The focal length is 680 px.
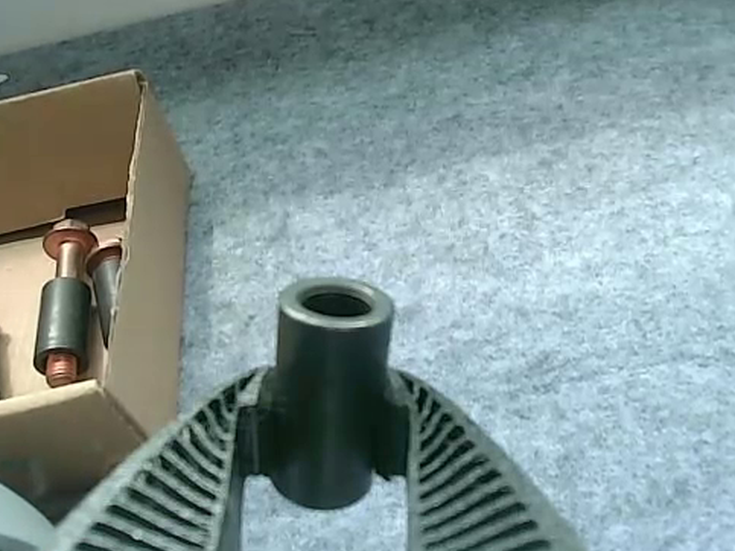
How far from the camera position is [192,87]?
360 mm

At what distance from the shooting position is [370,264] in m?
0.258

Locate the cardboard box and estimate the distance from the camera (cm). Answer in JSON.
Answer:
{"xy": [160, 209], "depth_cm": 25.7}

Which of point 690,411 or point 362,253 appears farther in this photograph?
point 362,253

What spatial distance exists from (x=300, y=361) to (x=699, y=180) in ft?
0.684

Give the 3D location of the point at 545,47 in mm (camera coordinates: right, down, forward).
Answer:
(86, -110, 328)

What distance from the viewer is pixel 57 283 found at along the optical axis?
0.254m

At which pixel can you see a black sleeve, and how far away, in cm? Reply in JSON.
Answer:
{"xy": [334, 376], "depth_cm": 10.5}

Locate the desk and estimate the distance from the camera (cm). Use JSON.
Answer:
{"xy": [591, 194], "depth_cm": 26.2}

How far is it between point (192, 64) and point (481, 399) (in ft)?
0.850

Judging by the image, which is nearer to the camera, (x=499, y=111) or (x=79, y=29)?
(x=499, y=111)

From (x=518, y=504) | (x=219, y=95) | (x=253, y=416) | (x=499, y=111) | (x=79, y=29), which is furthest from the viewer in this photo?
(x=79, y=29)

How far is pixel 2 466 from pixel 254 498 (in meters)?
0.072

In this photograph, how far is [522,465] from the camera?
0.654ft

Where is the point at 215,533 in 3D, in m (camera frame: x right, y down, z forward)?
(-0.019, 0.032, 0.086)

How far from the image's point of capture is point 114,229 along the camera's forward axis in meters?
0.295

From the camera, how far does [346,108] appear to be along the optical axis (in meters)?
0.325

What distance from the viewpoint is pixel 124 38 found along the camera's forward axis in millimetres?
408

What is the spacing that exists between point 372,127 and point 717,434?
189 mm

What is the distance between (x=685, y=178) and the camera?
259 mm
